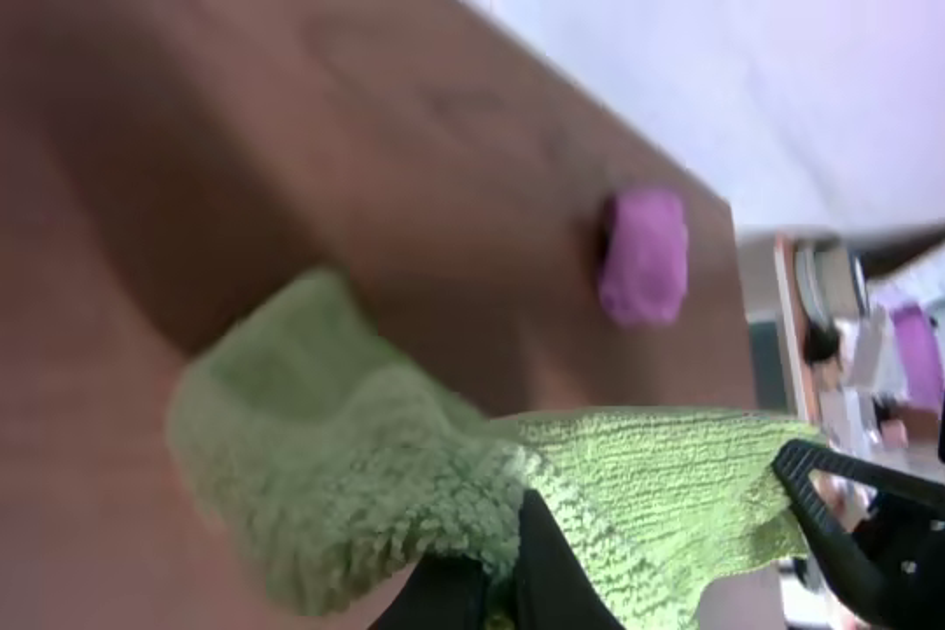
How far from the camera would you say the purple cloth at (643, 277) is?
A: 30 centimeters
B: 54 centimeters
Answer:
B
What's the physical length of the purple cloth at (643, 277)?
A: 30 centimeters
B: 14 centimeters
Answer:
B
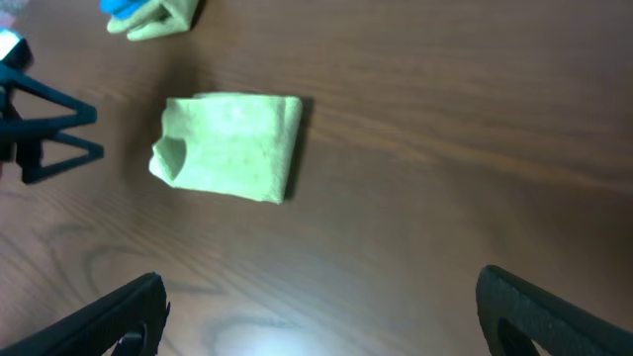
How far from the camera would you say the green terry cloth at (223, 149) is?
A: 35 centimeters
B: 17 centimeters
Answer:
A
